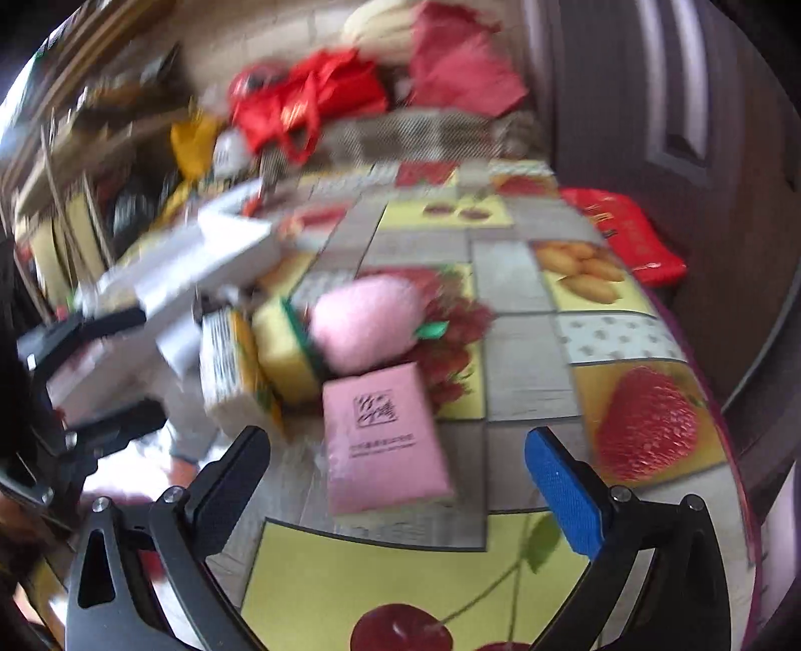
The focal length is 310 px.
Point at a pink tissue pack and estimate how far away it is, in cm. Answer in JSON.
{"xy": [381, 436], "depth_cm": 12.6}
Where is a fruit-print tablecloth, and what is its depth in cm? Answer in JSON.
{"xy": [401, 576], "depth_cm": 10.2}
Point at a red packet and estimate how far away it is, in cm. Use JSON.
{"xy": [626, 236], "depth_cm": 46.2}
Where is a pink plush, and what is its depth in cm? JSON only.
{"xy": [366, 321], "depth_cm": 16.6}
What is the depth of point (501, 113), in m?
0.499
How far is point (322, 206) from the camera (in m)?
0.446
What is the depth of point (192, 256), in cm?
38.2
